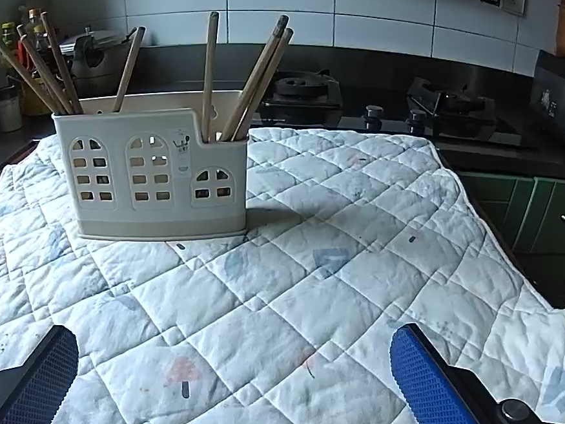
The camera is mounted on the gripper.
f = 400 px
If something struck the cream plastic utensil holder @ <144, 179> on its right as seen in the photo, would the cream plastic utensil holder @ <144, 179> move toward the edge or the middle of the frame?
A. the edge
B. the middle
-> A.
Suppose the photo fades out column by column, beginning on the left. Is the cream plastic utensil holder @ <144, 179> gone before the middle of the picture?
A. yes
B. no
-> A.
